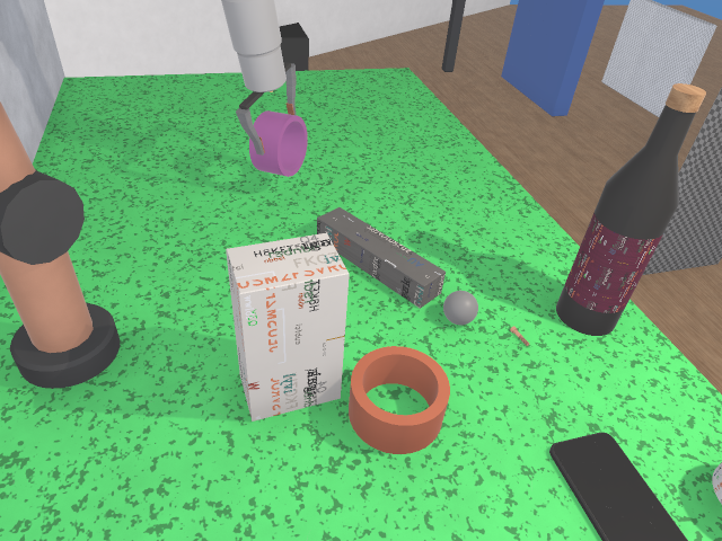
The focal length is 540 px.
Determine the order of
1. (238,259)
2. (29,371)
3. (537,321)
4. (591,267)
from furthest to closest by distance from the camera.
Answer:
(537,321), (591,267), (29,371), (238,259)

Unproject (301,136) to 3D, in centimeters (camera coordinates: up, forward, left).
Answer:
(21.0, 84.6, 9.3)

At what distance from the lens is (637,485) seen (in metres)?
0.514

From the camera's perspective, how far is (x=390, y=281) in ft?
2.341

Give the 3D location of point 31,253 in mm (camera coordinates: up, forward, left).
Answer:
(15, 462, 282)

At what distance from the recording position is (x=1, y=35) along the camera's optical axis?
2.745 feet

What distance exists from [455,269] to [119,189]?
545mm

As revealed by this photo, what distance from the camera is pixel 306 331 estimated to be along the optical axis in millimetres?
494

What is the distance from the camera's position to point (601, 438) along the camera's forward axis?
0.551 m

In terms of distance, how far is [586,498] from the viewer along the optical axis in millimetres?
500

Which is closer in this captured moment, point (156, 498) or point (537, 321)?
point (156, 498)

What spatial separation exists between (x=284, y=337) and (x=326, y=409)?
4.72 inches

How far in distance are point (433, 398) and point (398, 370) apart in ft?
0.161

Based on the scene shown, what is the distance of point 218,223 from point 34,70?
0.512 m

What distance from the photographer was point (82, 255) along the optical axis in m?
0.732

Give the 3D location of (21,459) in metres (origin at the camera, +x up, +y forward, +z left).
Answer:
(-0.175, 0.500, 0.314)

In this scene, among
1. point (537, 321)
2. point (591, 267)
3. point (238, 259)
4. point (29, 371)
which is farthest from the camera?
point (537, 321)

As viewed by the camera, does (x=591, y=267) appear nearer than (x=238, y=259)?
No

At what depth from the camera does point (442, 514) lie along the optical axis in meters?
0.487

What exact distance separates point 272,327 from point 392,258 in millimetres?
271

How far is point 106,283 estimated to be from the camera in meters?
0.692

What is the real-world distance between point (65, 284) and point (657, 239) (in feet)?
2.017
